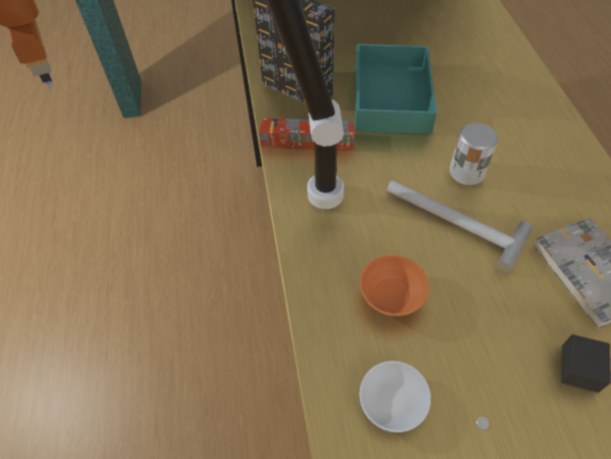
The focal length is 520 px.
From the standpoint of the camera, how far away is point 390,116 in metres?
1.114

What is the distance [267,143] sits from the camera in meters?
1.130

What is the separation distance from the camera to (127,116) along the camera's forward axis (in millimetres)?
2430

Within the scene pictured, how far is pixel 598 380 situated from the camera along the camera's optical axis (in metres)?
0.763

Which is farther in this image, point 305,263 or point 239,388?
point 239,388

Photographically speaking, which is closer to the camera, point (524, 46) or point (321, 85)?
point (321, 85)

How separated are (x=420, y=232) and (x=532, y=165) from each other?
312 millimetres

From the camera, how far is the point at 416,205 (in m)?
1.016

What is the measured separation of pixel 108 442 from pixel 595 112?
7.982ft

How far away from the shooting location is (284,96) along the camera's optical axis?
4.037ft

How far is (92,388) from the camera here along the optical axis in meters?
1.700

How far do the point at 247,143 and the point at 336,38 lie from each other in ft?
3.376

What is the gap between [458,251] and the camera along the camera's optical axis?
961 millimetres

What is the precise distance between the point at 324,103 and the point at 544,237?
48.4 cm

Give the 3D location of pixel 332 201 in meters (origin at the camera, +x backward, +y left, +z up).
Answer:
(-1.008, -0.053, 0.055)

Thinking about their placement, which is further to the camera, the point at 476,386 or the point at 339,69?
the point at 339,69

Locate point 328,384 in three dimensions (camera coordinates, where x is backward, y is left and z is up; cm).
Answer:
(-82.2, -3.7, -24.5)
